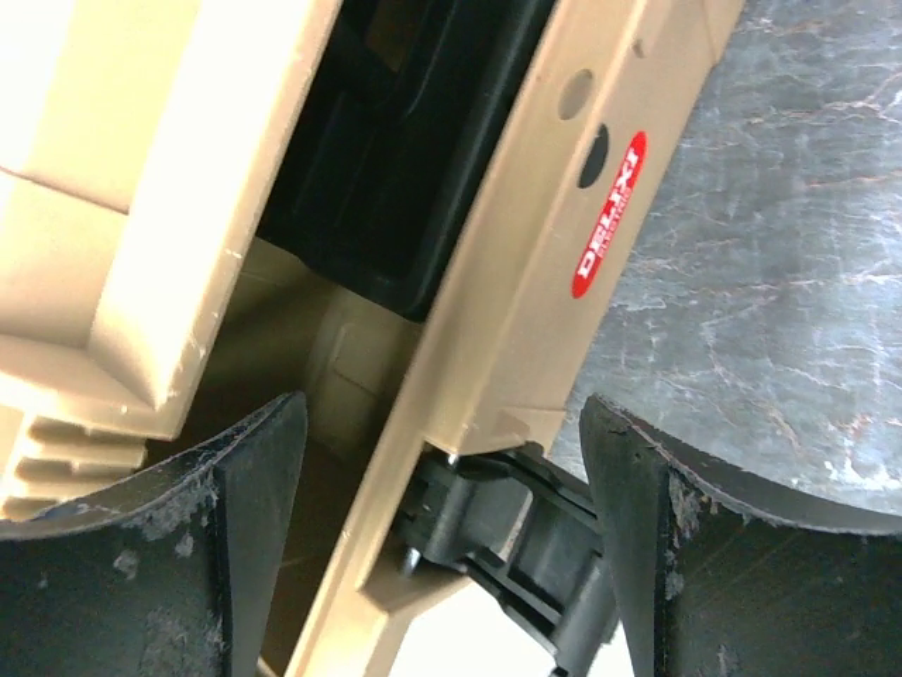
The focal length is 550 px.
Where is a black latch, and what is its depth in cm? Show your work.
Position in the image: (543, 570)
Endpoints: (485, 588), (578, 480)
Apparent span = sqrt((578 - 485)**2 + (588 - 480)**2) = 143 px
Physical span ~ 4.4 cm
Depth = focal length * physical span / apparent span = 550 * 4.4 / 143 = 16.9 cm
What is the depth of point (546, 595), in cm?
16.0
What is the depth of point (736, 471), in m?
0.093
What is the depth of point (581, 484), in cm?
16.8
